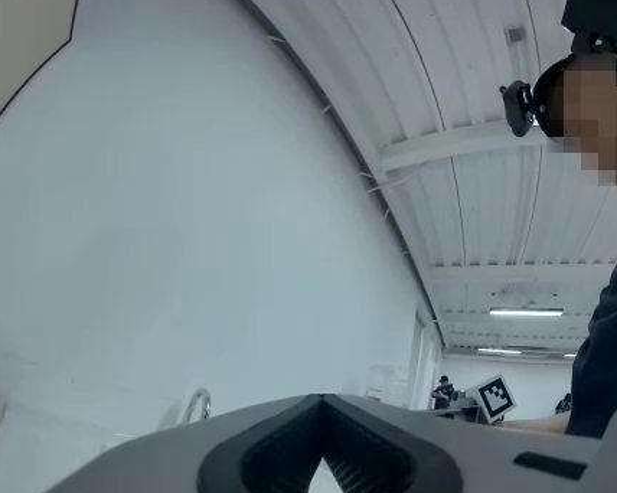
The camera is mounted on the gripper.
i need the depth for the spot at pixel (463, 141)
In meters, please. Digits only.
Answer:
1.30
Is the spot at pixel (144, 170) more remote from the camera than the spot at pixel (317, 150)?
Answer:
nope
Along the viewing direction, how far away is the spot at pixel (277, 222), in meters? Digits only.
Answer:
1.06
how much further is the spot at pixel (371, 345) than the spot at pixel (185, 123) from the cam
In meters, please. Digits only.
Answer:
0.94
If you stretched a string from the spot at pixel (185, 123) straight to the spot at pixel (371, 345), how long would it be, in meters? Digits only.
Answer:
1.90
How far away from the viewer does the spot at pixel (404, 323) sit, in meters? Digits only.
Answer:
2.47
